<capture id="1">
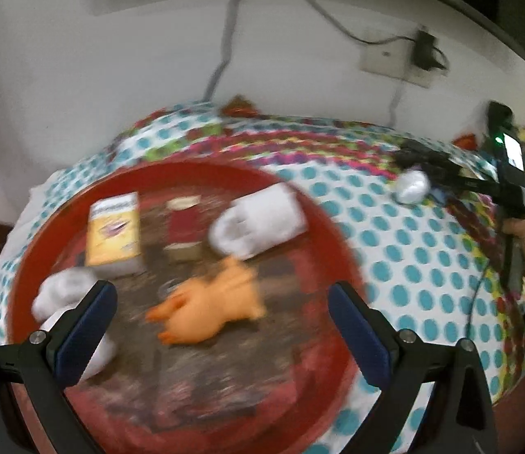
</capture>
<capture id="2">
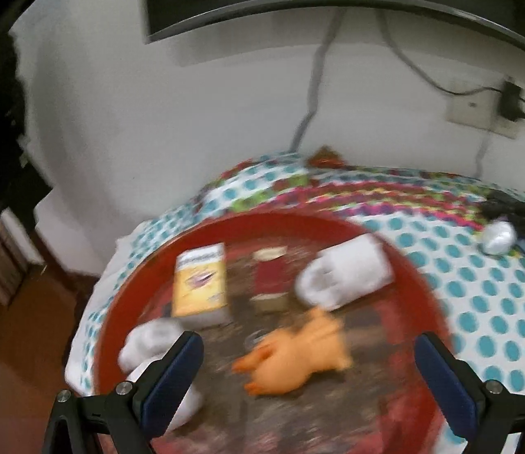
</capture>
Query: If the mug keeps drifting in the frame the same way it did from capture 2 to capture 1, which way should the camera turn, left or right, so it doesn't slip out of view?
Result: left
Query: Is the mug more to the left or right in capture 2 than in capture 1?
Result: right
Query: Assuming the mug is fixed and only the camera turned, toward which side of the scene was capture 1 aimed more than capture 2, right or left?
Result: right
